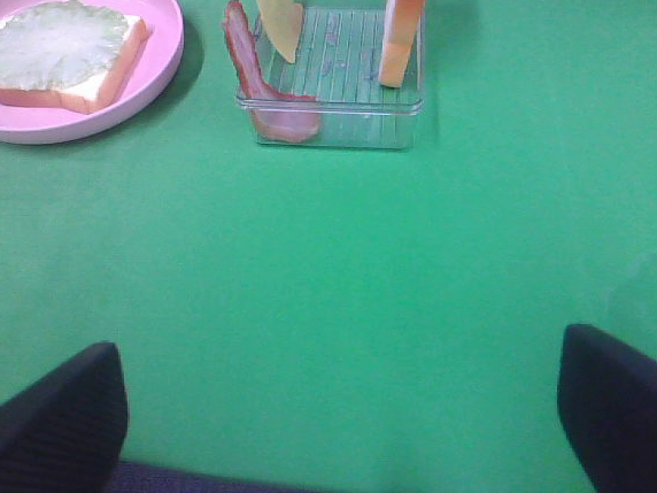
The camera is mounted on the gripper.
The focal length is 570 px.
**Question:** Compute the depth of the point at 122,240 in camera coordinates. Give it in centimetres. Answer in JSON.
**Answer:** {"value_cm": 40.1}

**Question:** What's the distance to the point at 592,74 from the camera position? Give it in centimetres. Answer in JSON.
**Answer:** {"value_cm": 46.6}

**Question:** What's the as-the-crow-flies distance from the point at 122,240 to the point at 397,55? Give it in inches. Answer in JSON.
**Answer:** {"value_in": 9.5}

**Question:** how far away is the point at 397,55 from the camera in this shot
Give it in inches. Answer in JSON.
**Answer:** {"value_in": 16.9}

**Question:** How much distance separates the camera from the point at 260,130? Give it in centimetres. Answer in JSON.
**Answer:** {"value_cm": 43.1}

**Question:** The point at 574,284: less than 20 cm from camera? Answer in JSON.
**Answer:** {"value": false}

